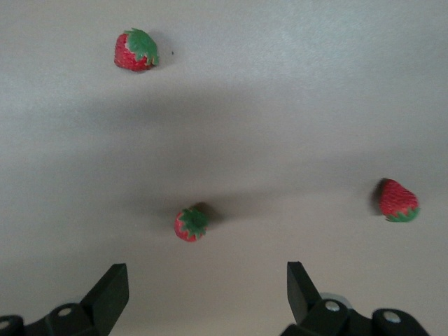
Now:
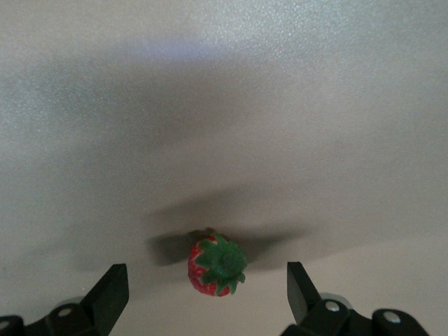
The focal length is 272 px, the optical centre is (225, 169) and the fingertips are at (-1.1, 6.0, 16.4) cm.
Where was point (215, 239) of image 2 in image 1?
[191, 209]
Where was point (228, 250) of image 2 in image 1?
[197, 215]
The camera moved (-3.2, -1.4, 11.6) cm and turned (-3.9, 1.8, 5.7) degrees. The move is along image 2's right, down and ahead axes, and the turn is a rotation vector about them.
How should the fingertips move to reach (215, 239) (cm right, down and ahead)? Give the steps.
Same point in image 1: (191, 209)
Lens distortion: small
Corrected for the turn = (191, 209) rotated by (3.9, -1.8, -5.7) degrees = (186, 194)
Parallax in y = 194 - 239 = -45 px
Pixels from centre = 194 - 169 = 25 px
Depth = (focal length × move down - pixels from centre × move ahead) / parallax = (272 × (-1.4) - 25 × 11.6) / (-45) = (-380.8 - 290) / (-45) = -670.8 / (-45) = 14.9 cm
Right of the camera = (x - centre x) × depth / focal length = (215 - 225) × 14.9 / 272 = -0.5 cm
Down from the camera = (y - centre y) × depth / focal length = (239 - 169) × 14.9 / 272 = 3.8 cm
From the fingertips = (right, down, depth) - fingertips = (-0.5, 3.8, 14.9) - (-1.1, 6.0, 16.4) = (0.6, -2.2, -1.5) cm
Is that point where the fingertips would close? no
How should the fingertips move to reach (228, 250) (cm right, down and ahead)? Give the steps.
Same point in image 1: (197, 215)
Lens distortion: small
Corrected for the turn = (197, 215) rotated by (3.9, -1.8, -5.7) degrees = (192, 199)
Parallax in y = 199 - 250 = -51 px
Pixels from centre = 199 - 169 = 30 px
Depth = (focal length × move down - pixels from centre × move ahead) / parallax = (272 × (-1.4) - 30 × 11.6) / (-51) = (-380.8 - 348) / (-51) = -728.8 / (-51) = 14.3 cm
Right of the camera = (x - centre x) × depth / focal length = (228 - 225) × 14.3 / 272 = 0.2 cm
Down from the camera = (y - centre y) × depth / focal length = (250 - 169) × 14.3 / 272 = 4.3 cm
From the fingertips = (right, down, depth) - fingertips = (0.2, 4.3, 14.3) - (-1.1, 6.0, 16.4) = (1.3, -1.7, -2.1) cm
Is that point where the fingertips would close? no
